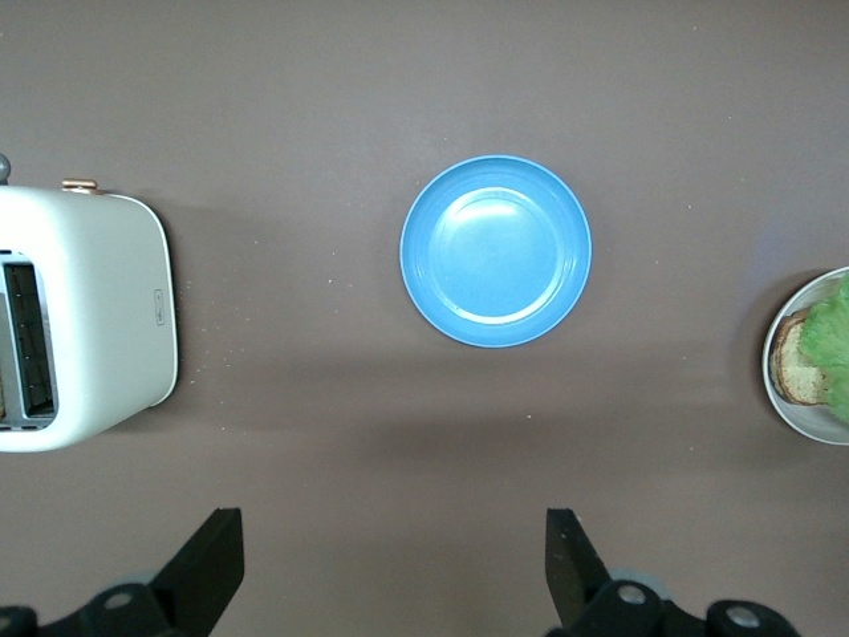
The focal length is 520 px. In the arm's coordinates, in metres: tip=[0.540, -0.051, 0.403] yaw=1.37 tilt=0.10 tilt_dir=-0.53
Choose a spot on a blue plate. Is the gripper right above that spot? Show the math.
Blue plate: at (496, 244)
Spot straight below the gripper: (431, 315)
Gap right in the picture ≈ 0.070 m
Gap up in the picture ≈ 0.072 m
Picture right, in the arm's axes = (cos(yaw), sin(yaw)) = (cos(1.37), sin(1.37)) = (0.199, 0.980)
Picture up, in the arm's axes = (-sin(yaw), cos(yaw)) = (-0.980, 0.199)
Move = gap right × picture right + gap up × picture up = 0.070 × (0.199, 0.980) + 0.072 × (-0.980, 0.199) = (-0.057, 0.083) m
New position = tip + move = (0.540, -0.051) + (-0.057, 0.083) = (0.483, 0.032) m
Length of the move = √((-0.057)² + 0.083²) = 0.101 m
Lined up (within 0.02 m)? 0.101 ≥ 0.02, so no
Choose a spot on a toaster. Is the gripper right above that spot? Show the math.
Toaster: at (86, 292)
Spot straight below the gripper: (431, 315)
Gap right in the picture ≈ -0.283 m
Gap up in the picture ≈ 0.045 m
Picture right, in the arm's axes = (cos(yaw), sin(yaw)) = (cos(1.37), sin(1.37)) = (0.199, 0.980)
Picture up, in the arm's axes = (-sin(yaw), cos(yaw)) = (-0.980, 0.199)
Move = gap right × picture right + gap up × picture up = -0.283 × (0.199, 0.980) + 0.045 × (-0.980, 0.199) = (-0.100, -0.268) m
New position = tip + move = (0.540, -0.051) + (-0.100, -0.268) = (0.440, -0.319) m
Length of the move = √((-0.100)² + (-0.268)²) = 0.286 m
Lined up (within 0.02 m)? 0.286 ≥ 0.02, so no
